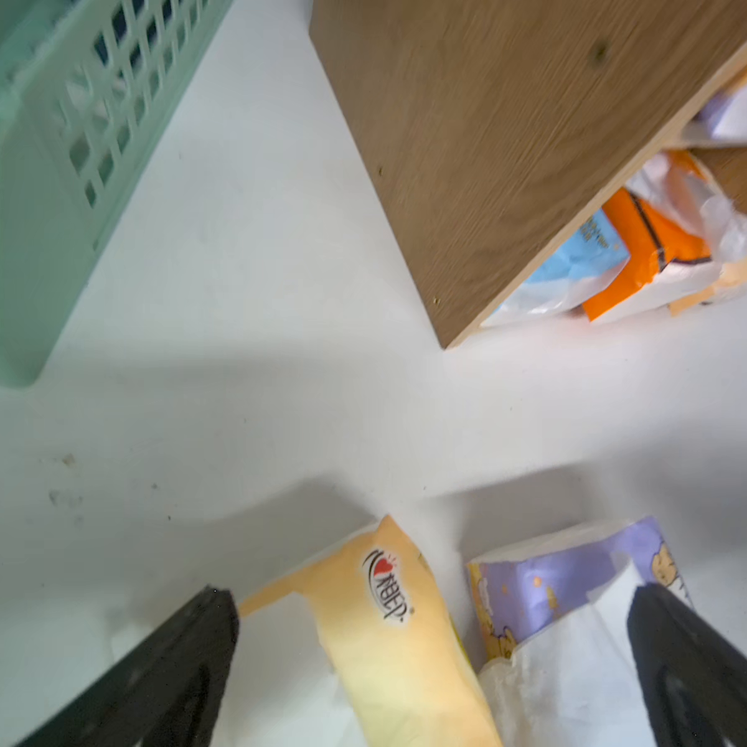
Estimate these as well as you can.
What's the remaining forward stroke to the yellow pack at (400, 645)?
a. 1.5 in
b. 14.8 in
c. 3.2 in
d. 6.9 in
a
What move in the plane normal to the approach direction makes the tool tip face the yellow pack at (400, 645) head-on?
a. 0.5 in to the left, 3.0 in up
b. 0.5 in to the left, 3.0 in down
b
